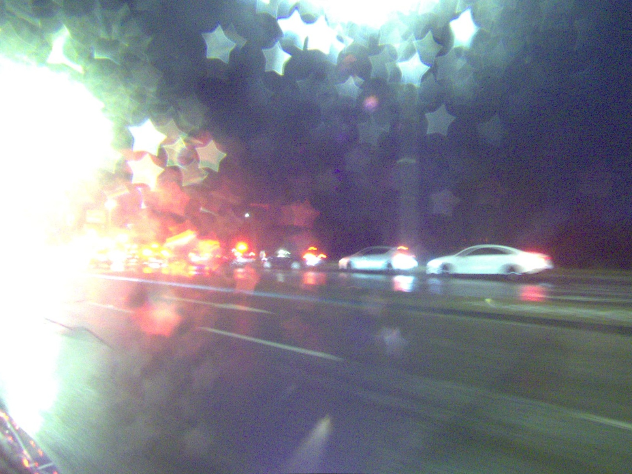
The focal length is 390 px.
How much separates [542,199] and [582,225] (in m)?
26.1

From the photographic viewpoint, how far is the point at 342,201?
44747 millimetres

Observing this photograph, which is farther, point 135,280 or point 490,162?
point 490,162

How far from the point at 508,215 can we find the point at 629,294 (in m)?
22.2

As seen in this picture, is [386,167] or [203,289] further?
[386,167]

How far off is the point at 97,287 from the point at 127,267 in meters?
17.6

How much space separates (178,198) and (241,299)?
3801cm

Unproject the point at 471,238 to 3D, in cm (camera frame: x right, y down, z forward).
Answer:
(1259, 14, 3152)

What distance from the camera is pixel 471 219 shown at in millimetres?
30446

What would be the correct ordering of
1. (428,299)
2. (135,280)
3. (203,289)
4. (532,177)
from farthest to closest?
(532,177)
(135,280)
(203,289)
(428,299)

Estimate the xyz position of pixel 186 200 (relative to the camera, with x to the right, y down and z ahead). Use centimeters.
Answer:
(-1440, -396, 4414)

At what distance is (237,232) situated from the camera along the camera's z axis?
59.6 metres

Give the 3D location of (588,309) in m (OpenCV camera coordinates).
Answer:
(4.86, 1.25, 6.91)

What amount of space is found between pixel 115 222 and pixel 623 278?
60336 mm

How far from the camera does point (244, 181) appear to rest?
37403 millimetres

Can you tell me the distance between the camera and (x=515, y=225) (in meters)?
32.1

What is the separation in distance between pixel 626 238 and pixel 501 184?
3277 cm

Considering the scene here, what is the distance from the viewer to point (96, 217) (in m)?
57.9

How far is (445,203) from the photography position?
33372mm

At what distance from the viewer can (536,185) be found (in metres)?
31.7

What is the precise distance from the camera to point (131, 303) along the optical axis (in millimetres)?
10905

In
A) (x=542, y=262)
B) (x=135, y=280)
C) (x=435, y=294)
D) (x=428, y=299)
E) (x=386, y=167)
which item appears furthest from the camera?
(x=386, y=167)

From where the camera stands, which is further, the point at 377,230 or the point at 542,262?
the point at 377,230
